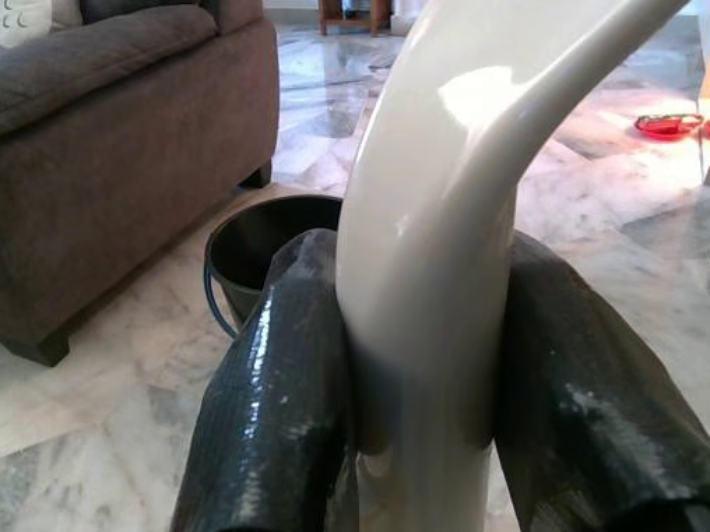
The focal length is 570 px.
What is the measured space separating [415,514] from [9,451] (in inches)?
39.48

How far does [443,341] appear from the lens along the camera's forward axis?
67 millimetres

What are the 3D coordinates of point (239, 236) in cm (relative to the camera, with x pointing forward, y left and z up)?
(91.3, 18.8, 4.8)

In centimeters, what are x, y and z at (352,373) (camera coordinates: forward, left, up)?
(7.1, 0.0, -1.4)

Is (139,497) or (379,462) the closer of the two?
(379,462)

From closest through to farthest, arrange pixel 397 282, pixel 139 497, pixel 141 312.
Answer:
pixel 397 282 → pixel 139 497 → pixel 141 312

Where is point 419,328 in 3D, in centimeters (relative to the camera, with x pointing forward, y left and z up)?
(6.5, -0.8, -0.7)

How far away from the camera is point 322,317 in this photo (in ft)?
0.218

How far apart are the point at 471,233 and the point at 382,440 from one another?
30 millimetres

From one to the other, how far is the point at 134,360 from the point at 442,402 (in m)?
1.034

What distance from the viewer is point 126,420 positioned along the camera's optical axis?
0.906m

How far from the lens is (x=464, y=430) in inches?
3.00

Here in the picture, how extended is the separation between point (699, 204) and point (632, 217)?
16.8 centimetres

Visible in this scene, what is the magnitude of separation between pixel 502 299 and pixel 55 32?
1.197 meters

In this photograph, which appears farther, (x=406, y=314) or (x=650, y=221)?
(x=650, y=221)

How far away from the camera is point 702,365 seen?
2.997ft

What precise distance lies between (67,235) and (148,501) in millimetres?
443

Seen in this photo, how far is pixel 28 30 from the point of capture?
1.014m

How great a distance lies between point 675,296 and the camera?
1.048 m

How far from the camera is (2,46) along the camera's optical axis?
1028 millimetres

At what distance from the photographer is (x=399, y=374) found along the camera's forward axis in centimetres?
6.8

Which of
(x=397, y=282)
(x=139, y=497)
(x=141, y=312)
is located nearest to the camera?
(x=397, y=282)
